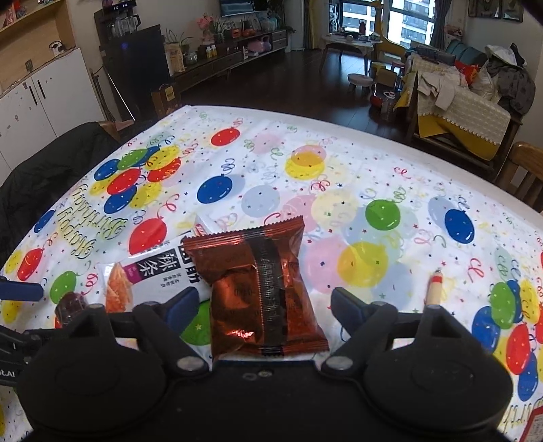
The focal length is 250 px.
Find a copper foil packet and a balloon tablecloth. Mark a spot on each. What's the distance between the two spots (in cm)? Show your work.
Copper foil packet: pixel (261, 285), depth: about 14.5 cm
Balloon tablecloth: pixel (339, 176), depth: about 27.3 cm
Offset across the image: about 12.6 cm
Depth offset = 27.3 - 14.5 = 12.8 cm
Total distance = sqrt(offset across the image^2 + depth offset^2) = sqrt(12.6^2 + 12.8^2) = 18.0 cm
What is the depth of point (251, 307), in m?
0.143
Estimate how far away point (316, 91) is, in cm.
221.1
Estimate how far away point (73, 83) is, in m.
1.127
